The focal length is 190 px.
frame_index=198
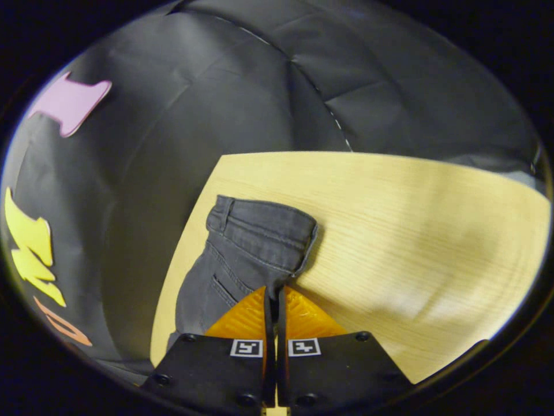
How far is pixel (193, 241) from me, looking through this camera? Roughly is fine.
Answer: 38 cm
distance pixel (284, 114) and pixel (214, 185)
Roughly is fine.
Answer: 35 cm
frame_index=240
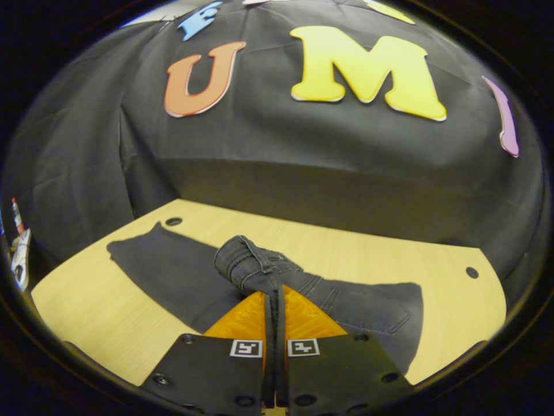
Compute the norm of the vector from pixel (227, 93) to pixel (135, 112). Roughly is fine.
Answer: 51 cm
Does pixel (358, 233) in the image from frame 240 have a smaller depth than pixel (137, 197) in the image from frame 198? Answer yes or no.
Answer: no
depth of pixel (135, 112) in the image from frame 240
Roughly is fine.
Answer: 54 cm
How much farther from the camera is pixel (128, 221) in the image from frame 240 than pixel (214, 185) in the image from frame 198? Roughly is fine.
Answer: 34 cm
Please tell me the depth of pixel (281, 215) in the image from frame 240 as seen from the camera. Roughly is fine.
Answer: 62 cm
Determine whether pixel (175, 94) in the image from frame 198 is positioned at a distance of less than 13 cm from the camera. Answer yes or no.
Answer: no
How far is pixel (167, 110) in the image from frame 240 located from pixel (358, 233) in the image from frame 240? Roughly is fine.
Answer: 88 cm
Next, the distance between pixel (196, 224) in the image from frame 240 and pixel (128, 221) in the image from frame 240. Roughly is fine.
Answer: 54 cm
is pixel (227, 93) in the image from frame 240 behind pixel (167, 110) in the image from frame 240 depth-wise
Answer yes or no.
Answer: no
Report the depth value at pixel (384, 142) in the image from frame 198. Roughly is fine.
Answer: 64 cm
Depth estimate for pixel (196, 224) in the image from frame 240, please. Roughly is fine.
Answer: 63 cm
